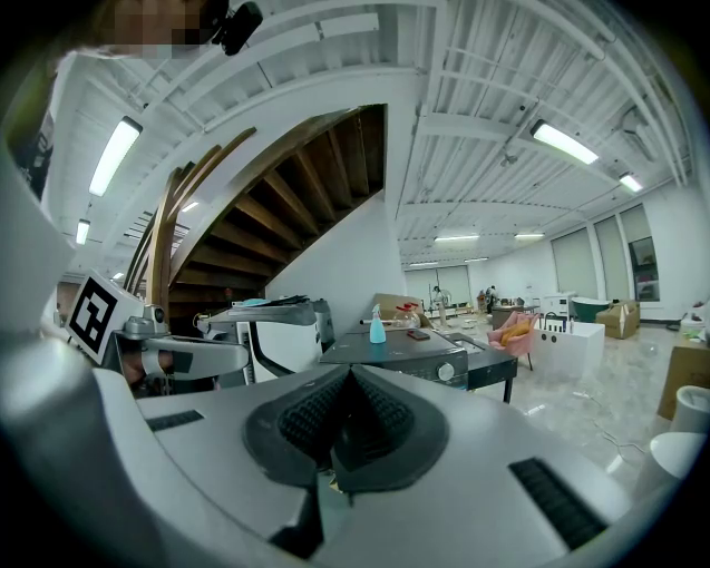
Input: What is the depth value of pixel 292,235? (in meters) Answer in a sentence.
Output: The z-distance from the camera to pixel 292,235 is 1.92 m.
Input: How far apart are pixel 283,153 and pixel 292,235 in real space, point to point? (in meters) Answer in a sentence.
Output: Pixel 292,235 lies at a distance from pixel 283,153 of about 1.10 m.
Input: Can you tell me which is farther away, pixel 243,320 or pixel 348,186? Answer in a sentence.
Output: Comparing pixel 243,320 with pixel 348,186, the object at greater depth is pixel 348,186.
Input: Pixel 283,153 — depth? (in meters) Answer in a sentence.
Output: The camera is separated from pixel 283,153 by 0.89 m.
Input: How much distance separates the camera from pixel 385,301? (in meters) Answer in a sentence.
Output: The camera depth at pixel 385,301 is 2.07 m.
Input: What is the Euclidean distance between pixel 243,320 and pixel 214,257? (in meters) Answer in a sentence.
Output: distance from pixel 243,320 to pixel 214,257 is roughly 0.89 m
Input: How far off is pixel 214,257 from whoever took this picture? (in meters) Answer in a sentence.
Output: The distance from the camera to pixel 214,257 is 1.22 m.
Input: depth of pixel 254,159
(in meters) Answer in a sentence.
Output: Pixel 254,159 sits 0.92 m from the camera.
